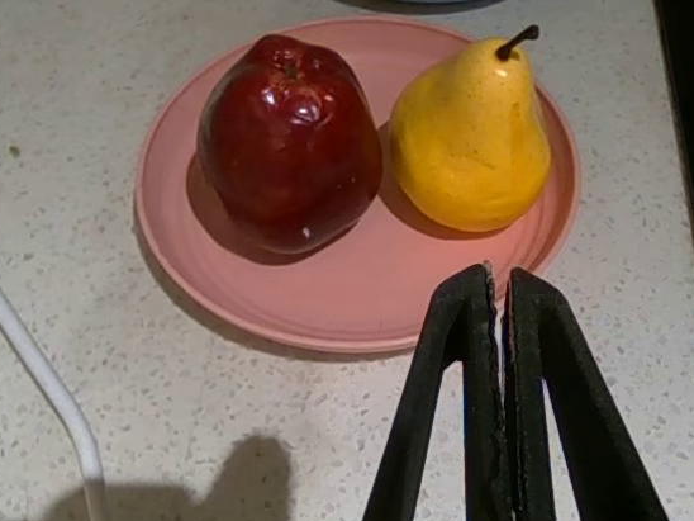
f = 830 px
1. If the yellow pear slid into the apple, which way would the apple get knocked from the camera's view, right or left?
Left
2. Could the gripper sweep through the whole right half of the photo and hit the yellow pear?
Yes
